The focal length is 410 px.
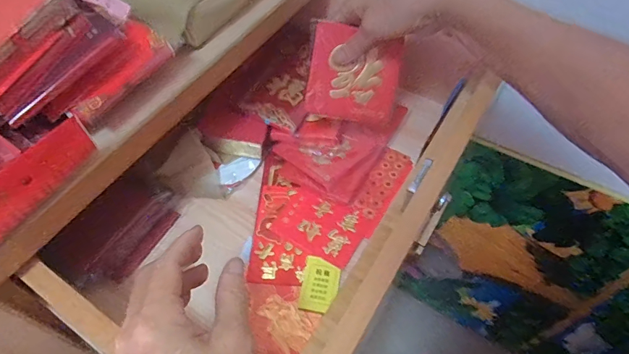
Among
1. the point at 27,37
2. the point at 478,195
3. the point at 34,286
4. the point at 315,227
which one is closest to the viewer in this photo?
the point at 27,37

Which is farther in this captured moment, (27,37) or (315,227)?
(315,227)

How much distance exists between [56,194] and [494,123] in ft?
1.793

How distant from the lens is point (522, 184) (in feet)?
2.069

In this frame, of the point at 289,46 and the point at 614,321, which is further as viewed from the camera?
the point at 614,321

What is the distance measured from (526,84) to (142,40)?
31.4cm

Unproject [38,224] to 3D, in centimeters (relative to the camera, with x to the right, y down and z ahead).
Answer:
(-19.7, 3.4, 28.9)

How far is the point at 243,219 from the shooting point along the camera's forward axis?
0.451 metres

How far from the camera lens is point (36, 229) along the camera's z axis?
0.950ft

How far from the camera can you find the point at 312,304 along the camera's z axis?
393mm

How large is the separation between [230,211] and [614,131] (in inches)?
13.93

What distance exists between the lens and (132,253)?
0.425 m

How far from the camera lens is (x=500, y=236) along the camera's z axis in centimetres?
72.8

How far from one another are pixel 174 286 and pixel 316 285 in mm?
192

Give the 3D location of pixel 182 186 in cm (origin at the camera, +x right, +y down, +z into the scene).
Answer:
(-14.6, 1.0, 44.9)

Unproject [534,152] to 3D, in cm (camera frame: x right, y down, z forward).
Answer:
(30.9, -3.5, 58.8)

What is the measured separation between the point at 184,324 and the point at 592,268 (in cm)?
67.7

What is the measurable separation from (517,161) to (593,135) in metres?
0.310

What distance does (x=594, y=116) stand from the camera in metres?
0.309

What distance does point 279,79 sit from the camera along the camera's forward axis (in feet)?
1.712

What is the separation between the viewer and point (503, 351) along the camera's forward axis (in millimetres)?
988

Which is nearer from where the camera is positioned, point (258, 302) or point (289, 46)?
point (258, 302)

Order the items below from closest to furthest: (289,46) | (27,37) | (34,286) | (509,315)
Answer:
(27,37), (34,286), (289,46), (509,315)
